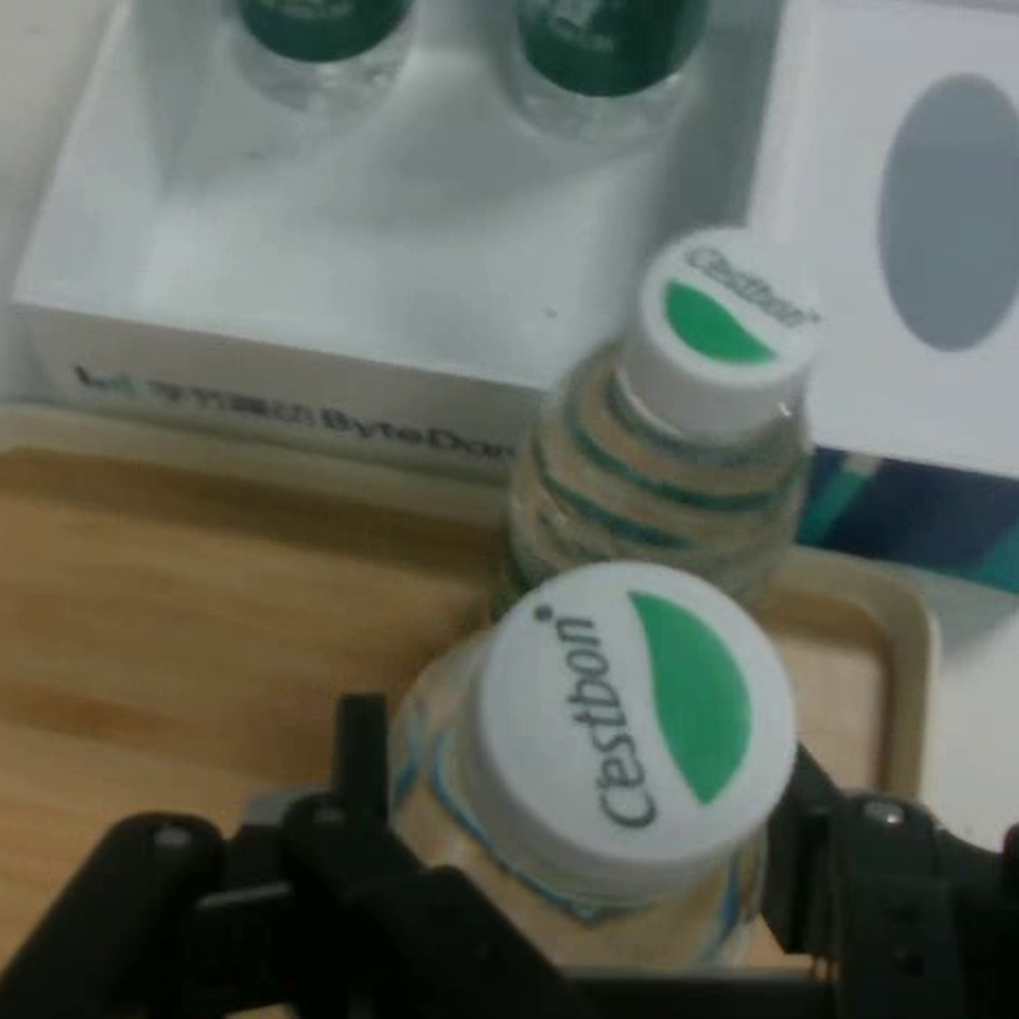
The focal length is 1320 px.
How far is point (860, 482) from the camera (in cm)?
34.8
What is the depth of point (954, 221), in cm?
36.7
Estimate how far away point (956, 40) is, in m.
0.385
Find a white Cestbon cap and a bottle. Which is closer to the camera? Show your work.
White Cestbon cap: pixel (720, 344), depth ≈ 21.7 cm
Bottle: pixel (668, 453), depth ≈ 24.5 cm
Depths: 21.7 < 24.5
Closer: white Cestbon cap
